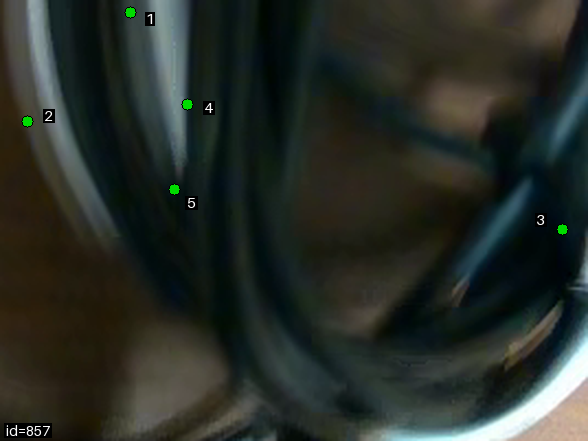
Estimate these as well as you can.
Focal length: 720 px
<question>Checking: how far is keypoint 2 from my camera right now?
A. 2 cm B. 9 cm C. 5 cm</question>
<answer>B</answer>
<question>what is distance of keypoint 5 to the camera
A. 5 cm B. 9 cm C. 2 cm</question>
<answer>B</answer>
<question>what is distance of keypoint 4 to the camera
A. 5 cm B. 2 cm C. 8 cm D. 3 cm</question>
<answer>C</answer>
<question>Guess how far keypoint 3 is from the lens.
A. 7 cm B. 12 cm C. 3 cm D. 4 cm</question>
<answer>B</answer>
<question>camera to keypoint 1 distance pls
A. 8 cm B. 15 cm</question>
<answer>A</answer>
